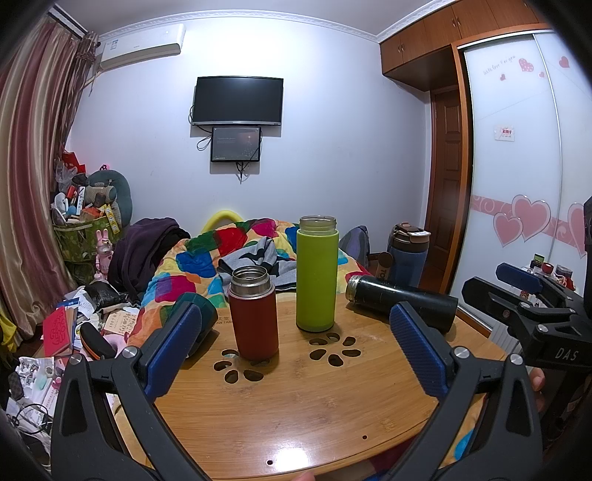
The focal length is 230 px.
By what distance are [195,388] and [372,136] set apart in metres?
2.35

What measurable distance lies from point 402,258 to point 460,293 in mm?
1408

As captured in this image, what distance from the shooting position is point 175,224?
1011 millimetres

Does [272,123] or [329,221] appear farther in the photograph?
[272,123]

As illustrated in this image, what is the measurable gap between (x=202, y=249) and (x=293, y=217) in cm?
126.5

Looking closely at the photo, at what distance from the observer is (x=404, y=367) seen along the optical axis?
255mm

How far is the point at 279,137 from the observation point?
1.81 m

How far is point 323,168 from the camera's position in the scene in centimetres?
199.3

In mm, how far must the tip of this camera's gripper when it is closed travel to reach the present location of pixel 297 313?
247

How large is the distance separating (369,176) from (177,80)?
203.8 centimetres

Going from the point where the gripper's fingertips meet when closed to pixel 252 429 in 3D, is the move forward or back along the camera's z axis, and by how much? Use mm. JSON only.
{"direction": "forward", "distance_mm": 45}

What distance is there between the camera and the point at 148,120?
4.733ft

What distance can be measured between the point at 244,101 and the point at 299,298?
179.2 centimetres

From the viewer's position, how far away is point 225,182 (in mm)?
1805

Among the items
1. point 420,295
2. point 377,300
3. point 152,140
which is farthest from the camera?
point 152,140

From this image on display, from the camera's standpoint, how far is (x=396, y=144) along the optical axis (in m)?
2.12

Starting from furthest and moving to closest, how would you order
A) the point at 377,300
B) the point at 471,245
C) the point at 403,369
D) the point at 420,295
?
the point at 471,245 → the point at 377,300 → the point at 420,295 → the point at 403,369

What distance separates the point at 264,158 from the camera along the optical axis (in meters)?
1.83

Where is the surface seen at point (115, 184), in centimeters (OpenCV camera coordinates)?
(-148.9, -45.7, 139.7)

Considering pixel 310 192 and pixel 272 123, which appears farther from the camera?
pixel 310 192

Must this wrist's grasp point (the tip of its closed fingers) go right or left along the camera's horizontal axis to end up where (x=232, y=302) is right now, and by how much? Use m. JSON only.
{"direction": "left", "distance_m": 0.076}

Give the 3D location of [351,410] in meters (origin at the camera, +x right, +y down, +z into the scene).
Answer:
(0.063, 0.194, 0.199)

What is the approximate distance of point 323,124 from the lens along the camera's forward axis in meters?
1.87

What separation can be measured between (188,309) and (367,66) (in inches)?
103.80

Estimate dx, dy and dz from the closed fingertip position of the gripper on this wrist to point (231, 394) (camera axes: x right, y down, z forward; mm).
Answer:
(-78, 152, 90)

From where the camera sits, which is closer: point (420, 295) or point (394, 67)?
point (420, 295)

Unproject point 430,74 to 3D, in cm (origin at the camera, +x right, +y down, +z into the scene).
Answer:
(137.5, -169.1, 155.6)
